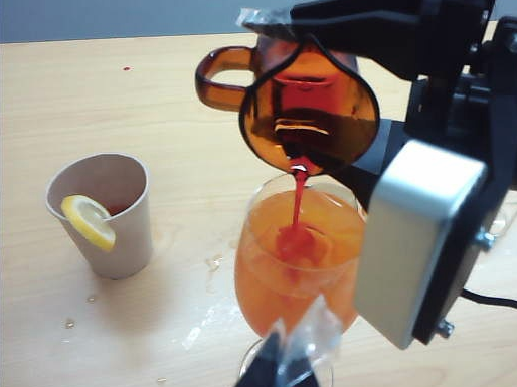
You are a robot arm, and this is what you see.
Which way to the beige cup at 114,178 from the tool tip, left or right? Return JSON.
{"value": "left"}
The beige cup at 114,178 — depth, in cm? Return JSON.
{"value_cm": 40}
